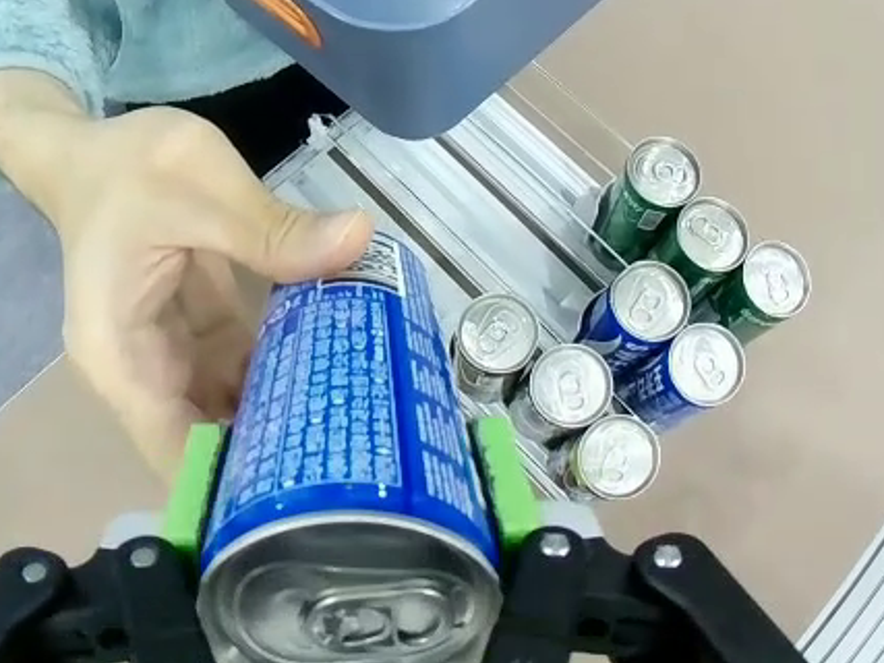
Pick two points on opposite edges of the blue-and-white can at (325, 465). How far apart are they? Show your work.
Physical span ~ 4.3 cm
Endpoints: (219, 471), (472, 459)
Span in the image = sqrt((472 - 219)**2 + (471 - 459)**2) = 253 px
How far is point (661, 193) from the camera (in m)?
0.460
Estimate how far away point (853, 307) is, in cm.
55.4
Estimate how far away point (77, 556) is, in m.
0.530
